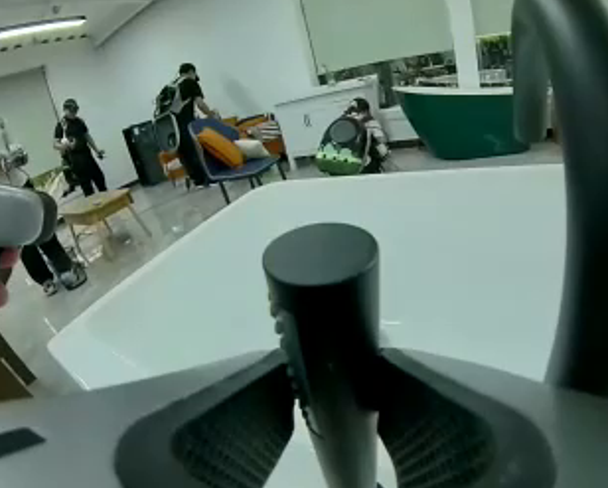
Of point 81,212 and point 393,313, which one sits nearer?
point 393,313

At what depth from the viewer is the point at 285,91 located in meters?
3.23

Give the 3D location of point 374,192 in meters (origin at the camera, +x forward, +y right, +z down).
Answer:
(0.737, 0.178, -0.129)

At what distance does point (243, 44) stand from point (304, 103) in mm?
1338

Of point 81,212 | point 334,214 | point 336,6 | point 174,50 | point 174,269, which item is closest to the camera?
point 174,269

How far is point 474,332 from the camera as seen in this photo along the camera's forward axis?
741 millimetres

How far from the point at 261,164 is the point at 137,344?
1.59m

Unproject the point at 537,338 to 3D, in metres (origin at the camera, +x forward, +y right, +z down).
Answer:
(0.652, 0.613, 0.275)

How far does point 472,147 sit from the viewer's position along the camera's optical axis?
2.08m

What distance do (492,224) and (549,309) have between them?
0.29m

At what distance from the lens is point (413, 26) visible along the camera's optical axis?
7.651ft

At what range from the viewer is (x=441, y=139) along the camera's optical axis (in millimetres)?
2162

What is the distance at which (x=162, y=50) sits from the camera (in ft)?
11.69

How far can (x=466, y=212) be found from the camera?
0.64 m

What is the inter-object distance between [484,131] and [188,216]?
270.0 cm

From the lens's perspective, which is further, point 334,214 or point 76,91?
point 76,91

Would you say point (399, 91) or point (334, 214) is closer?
point (334, 214)

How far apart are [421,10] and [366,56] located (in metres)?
0.74

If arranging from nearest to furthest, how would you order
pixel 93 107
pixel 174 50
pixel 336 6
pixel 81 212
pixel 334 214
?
pixel 334 214 < pixel 81 212 < pixel 336 6 < pixel 174 50 < pixel 93 107

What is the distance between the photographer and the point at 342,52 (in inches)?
109.00

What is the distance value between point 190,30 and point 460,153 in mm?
3641

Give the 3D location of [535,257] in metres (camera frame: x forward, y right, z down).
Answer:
(0.591, 0.548, 0.048)

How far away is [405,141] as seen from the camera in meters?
2.89
